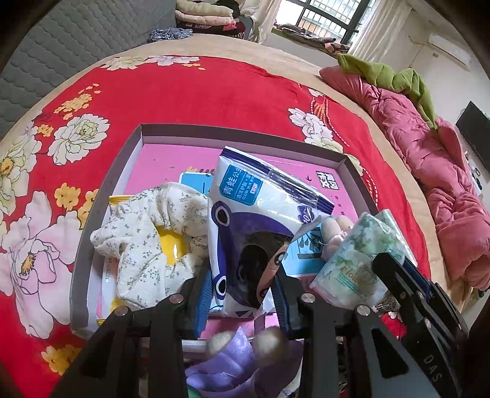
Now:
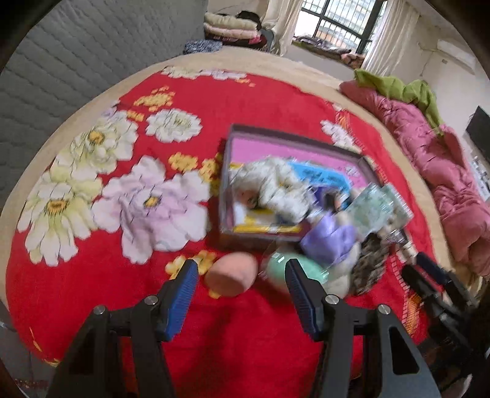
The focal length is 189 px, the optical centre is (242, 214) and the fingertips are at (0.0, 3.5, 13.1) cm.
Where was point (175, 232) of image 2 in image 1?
[42, 312]
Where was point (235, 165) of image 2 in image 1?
[118, 199]
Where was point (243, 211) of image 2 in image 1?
[110, 291]
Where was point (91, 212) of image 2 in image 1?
out of view
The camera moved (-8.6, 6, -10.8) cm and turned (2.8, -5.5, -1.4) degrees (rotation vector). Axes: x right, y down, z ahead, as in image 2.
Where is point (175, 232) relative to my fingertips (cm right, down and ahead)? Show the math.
Same point in image 1: (42, 312)
Lens distortion: too large to triangulate
Depth by eye ≈ 18.2 cm
Right of the camera ≈ -6.8 cm
Down from the camera ≈ 1.8 cm
Offset = (right, down, depth) - fingertips = (-6.8, 1.8, 18.2) - (0.0, 3.5, 13.1) = (-6.8, -1.7, 5.1) cm
Between the fingers? no
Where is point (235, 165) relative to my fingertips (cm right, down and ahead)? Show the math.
Same point in image 1: (118, 199)
Lens distortion: too large to triangulate
Depth by eye ≈ 26.1 cm
Right of the camera ≈ -1.1 cm
Down from the camera ≈ -6.9 cm
Offset = (right, down, depth) - fingertips = (-1.1, -6.9, 26.1) - (0.0, 3.5, 13.1) = (-1.1, -10.4, 13.0) cm
Between the fingers? no
